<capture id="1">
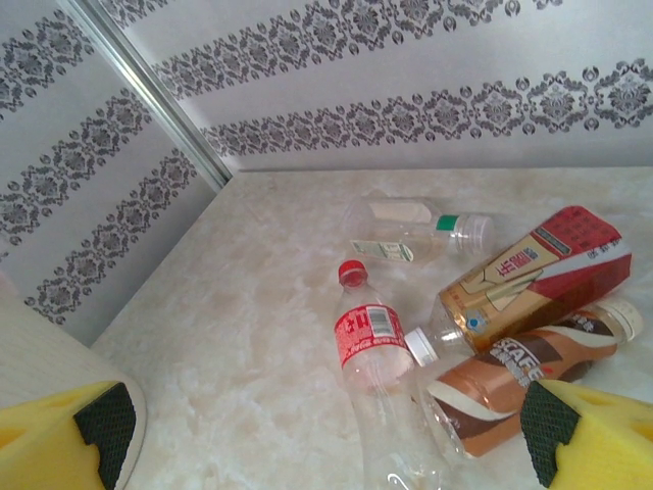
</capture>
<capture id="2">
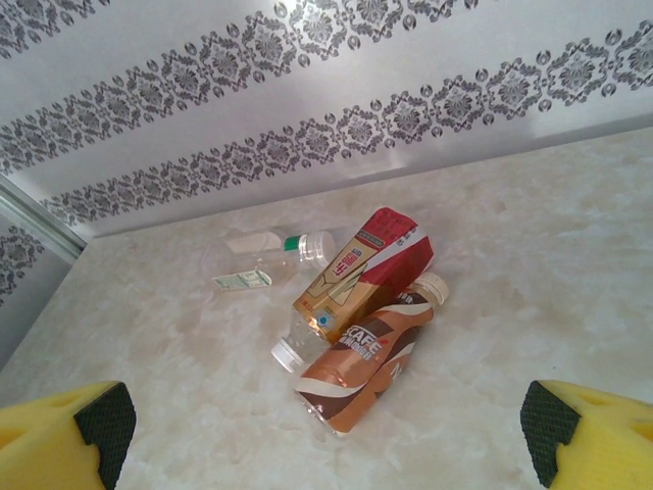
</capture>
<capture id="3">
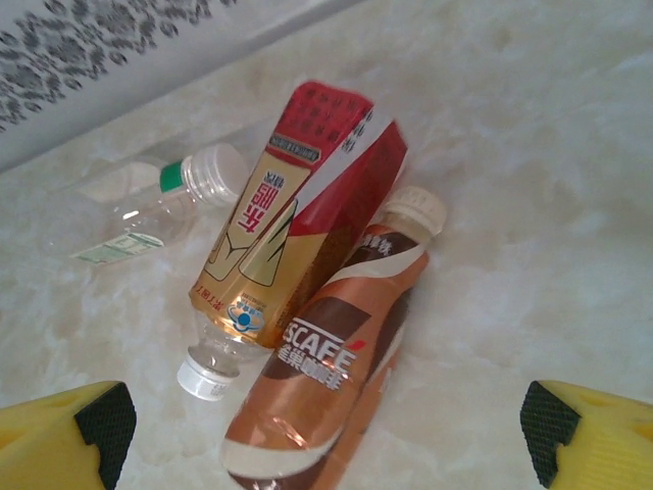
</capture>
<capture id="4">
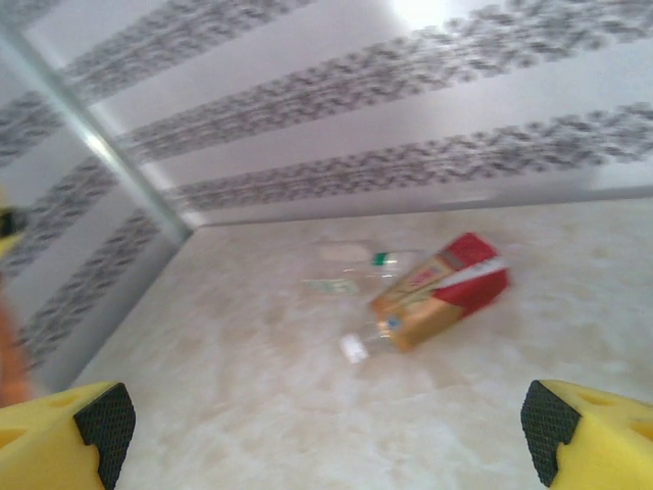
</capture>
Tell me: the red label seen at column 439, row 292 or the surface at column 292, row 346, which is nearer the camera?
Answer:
From the camera's viewpoint, the closer of the red label seen at column 439, row 292 and the surface at column 292, row 346 is the red label seen at column 439, row 292.
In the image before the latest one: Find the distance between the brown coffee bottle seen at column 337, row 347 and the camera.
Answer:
The depth of the brown coffee bottle seen at column 337, row 347 is 178 mm.
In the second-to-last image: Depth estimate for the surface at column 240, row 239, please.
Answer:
The range from the camera to the surface at column 240, row 239 is 206 mm.
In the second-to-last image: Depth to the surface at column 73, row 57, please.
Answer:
The camera is separated from the surface at column 73, row 57 by 350 mm.
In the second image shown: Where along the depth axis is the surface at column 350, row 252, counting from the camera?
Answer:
The distance between the lens and the surface at column 350, row 252 is 384 mm.
